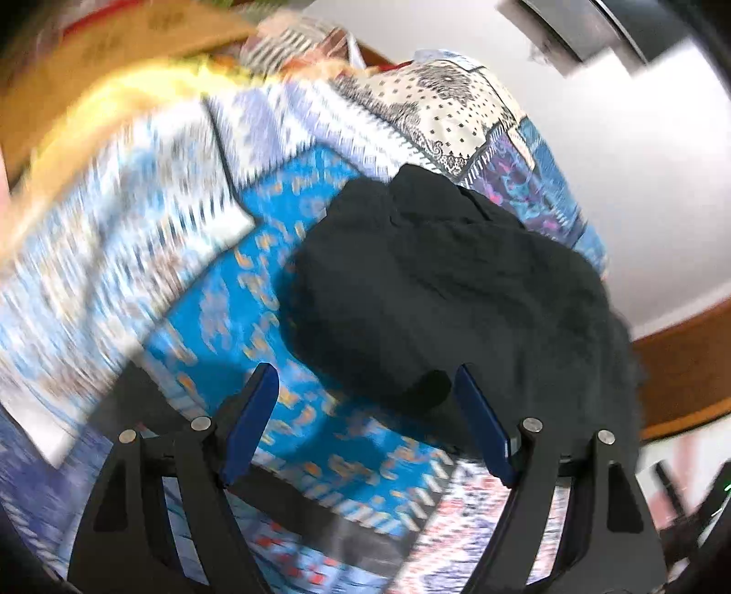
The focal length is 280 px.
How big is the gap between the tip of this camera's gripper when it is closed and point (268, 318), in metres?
0.07

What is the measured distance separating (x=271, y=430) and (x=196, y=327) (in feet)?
0.24

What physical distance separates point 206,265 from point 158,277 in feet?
0.11

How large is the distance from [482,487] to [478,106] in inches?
18.62

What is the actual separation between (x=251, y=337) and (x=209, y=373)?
3.3cm

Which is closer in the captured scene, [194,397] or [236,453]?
[236,453]

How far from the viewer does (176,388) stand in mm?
125

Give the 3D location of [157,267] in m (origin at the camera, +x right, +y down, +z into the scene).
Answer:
(-0.121, -0.016, 0.130)

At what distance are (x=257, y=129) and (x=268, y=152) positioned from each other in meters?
0.02

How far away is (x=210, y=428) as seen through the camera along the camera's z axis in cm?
6.6

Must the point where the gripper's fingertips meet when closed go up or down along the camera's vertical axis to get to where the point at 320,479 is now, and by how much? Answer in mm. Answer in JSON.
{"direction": "down", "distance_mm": 70}

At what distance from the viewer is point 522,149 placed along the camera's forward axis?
1.311 ft

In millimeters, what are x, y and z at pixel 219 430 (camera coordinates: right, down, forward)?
(-43, 40, 67)

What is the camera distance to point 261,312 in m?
0.16

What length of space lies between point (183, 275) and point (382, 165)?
228 millimetres

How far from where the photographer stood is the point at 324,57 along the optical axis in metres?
0.50

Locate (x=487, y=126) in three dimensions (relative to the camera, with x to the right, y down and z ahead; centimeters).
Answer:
(18.7, -26.0, 35.1)

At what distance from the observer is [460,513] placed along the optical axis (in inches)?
5.08

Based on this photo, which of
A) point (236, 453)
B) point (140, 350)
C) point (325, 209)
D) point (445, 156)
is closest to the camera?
point (236, 453)

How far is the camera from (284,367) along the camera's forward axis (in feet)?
0.51

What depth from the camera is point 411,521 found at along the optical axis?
0.401ft

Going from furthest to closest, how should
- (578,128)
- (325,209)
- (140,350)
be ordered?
1. (578,128)
2. (325,209)
3. (140,350)

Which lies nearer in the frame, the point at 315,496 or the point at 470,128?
the point at 315,496

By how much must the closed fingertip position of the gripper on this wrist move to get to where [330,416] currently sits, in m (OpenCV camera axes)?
(-0.022, 0.038, 0.025)

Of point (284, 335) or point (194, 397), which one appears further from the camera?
point (284, 335)

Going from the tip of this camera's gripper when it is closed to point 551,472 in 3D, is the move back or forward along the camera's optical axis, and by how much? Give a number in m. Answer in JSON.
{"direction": "back", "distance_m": 0.082}

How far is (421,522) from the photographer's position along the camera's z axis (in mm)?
122
